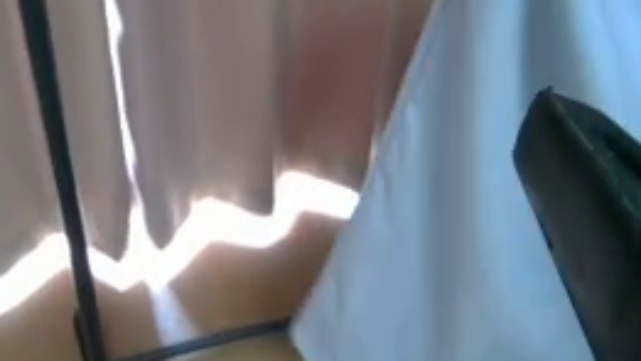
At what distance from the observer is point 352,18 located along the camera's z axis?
3.777 ft

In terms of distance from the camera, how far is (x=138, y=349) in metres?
1.19

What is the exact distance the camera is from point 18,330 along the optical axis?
118.6 centimetres

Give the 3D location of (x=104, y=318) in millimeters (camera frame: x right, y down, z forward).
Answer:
(-343, 215, 1227)

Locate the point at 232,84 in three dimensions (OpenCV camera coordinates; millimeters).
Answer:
(-132, -140, 1139)

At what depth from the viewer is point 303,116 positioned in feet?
4.11

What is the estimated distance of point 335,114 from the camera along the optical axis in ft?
4.21

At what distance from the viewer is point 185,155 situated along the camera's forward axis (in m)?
1.20

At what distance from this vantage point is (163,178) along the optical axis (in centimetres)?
119.5

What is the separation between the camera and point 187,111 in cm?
114.2

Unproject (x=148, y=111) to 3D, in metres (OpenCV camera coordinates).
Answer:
(-0.242, -0.098, 1.089)

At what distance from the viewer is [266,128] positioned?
1.22 meters
